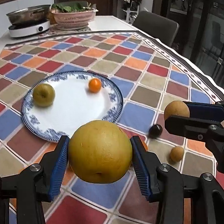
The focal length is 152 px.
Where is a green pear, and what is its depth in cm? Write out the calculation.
Location: (43, 94)
Edge pixels: (42, 83), (45, 107)
Size in the image = √((45 − 42)² + (107 − 83)²) = 24 px
Actual size ≈ 5.0 cm
Distance = focal length × actual size ÷ size in the image = 152 × 5.0 ÷ 24 = 31.7 cm
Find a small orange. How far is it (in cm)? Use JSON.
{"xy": [95, 85], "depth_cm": 34.0}
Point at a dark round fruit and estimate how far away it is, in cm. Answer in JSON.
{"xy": [155, 131], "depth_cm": 25.2}
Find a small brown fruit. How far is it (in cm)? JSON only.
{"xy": [176, 109], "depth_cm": 13.5}
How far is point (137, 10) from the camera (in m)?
1.923
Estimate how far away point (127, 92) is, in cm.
36.3
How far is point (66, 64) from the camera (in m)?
0.460
